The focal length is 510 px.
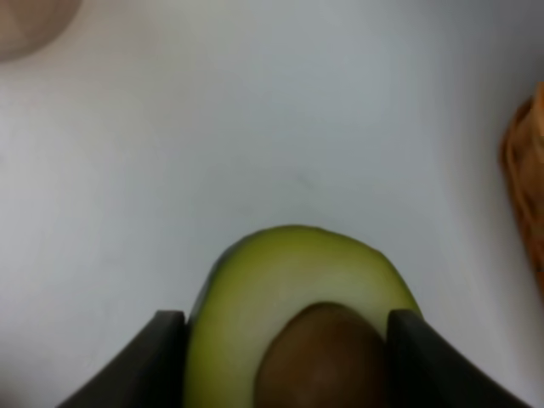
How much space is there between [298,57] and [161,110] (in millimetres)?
55

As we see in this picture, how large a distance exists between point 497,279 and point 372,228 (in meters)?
0.063

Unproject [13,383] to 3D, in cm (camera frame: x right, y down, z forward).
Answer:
(-8.5, 5.8, 17.0)

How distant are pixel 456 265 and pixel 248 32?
0.412ft

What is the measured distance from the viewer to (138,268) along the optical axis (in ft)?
0.588

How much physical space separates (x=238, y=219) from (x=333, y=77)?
6.5 cm

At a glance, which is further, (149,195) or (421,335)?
(149,195)

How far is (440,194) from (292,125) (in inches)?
2.72

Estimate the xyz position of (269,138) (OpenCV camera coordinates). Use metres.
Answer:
(0.000, -0.026, 0.189)

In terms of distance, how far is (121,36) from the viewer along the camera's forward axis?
0.569 ft

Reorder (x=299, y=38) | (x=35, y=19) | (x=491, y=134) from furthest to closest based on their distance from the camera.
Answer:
(x=491, y=134) → (x=299, y=38) → (x=35, y=19)

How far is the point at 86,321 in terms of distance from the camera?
17.6cm

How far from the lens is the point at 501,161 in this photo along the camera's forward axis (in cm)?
21.6

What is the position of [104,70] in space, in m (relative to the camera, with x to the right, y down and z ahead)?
(-0.055, -0.046, 0.173)

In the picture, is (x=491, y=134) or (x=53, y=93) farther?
(x=491, y=134)

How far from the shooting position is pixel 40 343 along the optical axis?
172 millimetres

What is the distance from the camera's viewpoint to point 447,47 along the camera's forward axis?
0.679 feet

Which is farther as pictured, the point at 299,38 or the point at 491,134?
the point at 491,134

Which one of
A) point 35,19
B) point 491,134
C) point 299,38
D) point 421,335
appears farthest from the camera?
point 491,134

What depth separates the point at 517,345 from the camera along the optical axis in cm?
22.6

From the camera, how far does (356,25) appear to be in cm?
19.6

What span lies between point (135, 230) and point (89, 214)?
0.052 feet

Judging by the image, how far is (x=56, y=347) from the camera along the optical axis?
17.3 cm
